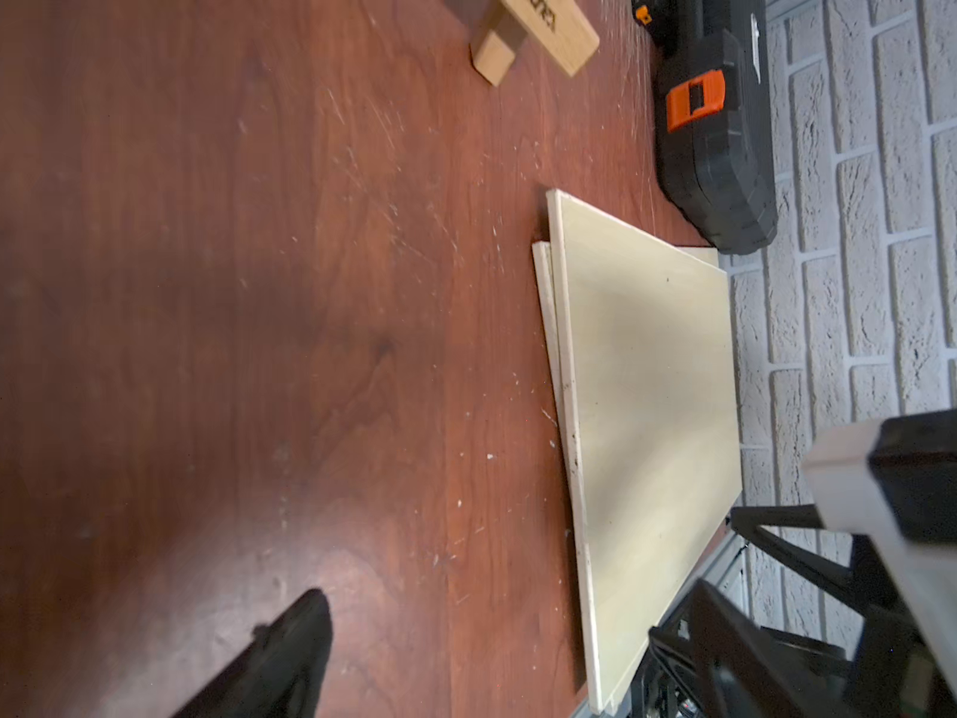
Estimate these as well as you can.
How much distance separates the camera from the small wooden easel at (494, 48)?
206 mm
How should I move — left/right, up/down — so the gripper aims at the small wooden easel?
left: 9 mm, up: 133 mm
